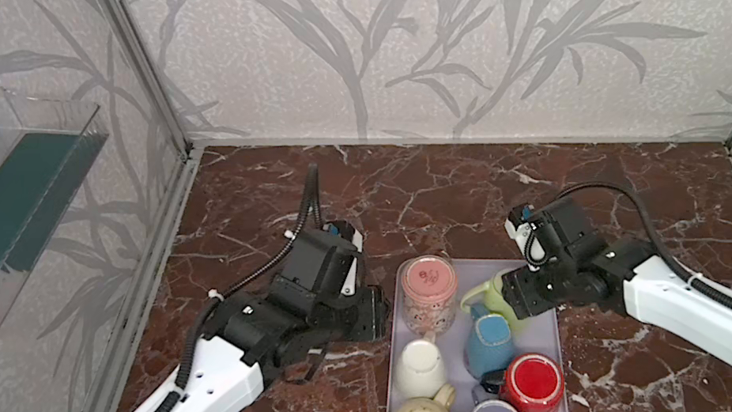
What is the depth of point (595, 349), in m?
0.948
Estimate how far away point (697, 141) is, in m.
1.270
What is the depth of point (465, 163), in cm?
121.0
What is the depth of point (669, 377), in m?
0.918
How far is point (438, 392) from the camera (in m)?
0.836
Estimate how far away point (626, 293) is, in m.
0.609
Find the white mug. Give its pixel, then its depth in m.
(420, 368), 0.815 m
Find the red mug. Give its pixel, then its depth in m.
(533, 384), 0.825 m
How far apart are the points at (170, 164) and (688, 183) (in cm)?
109.0
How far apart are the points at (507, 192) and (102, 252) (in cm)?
74.5
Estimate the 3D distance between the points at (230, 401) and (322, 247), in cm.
16.4
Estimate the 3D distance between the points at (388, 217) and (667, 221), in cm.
53.5
